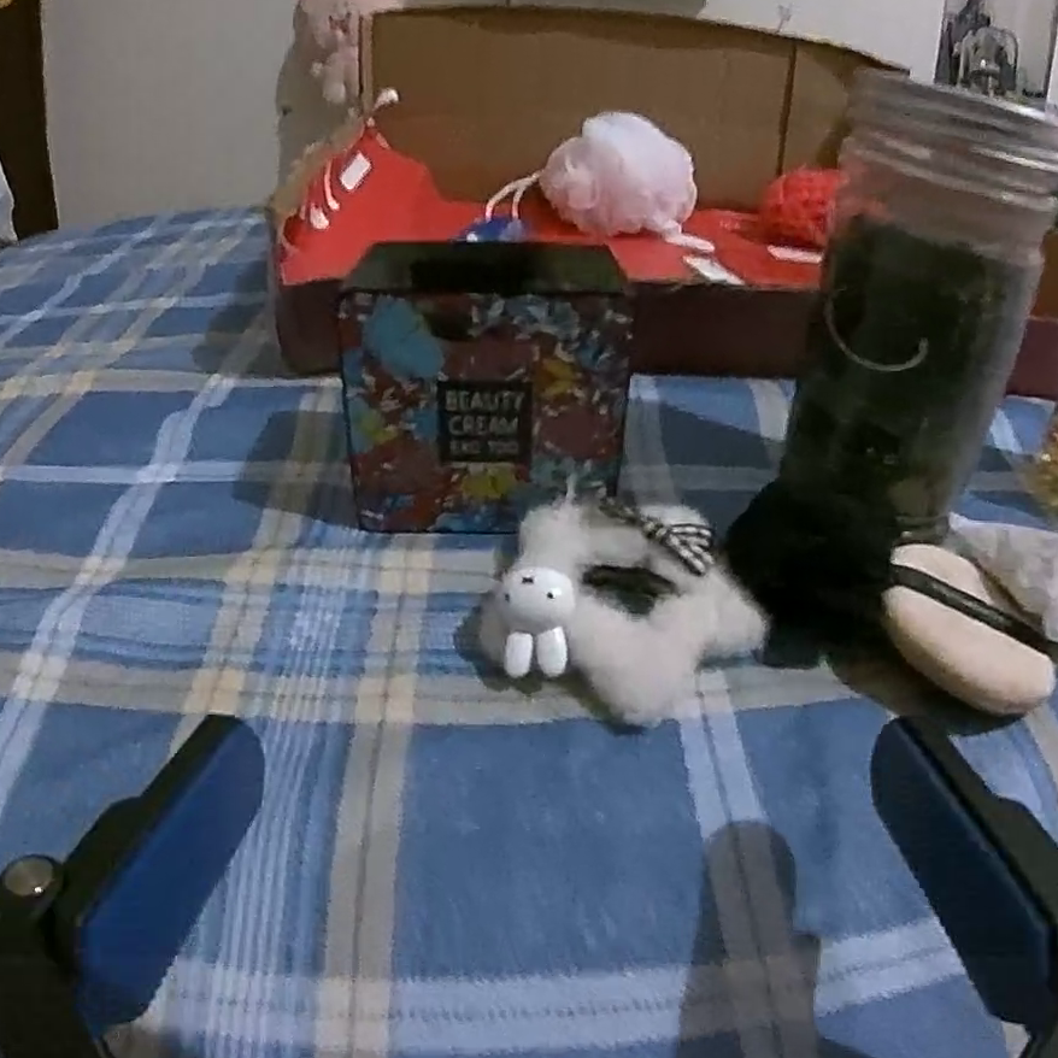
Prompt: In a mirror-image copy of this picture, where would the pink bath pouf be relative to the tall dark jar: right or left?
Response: right

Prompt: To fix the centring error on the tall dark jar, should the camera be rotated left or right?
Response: right

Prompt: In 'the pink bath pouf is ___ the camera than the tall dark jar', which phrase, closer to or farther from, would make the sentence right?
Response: farther from

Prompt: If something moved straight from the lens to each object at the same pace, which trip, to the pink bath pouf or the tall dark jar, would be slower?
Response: the pink bath pouf

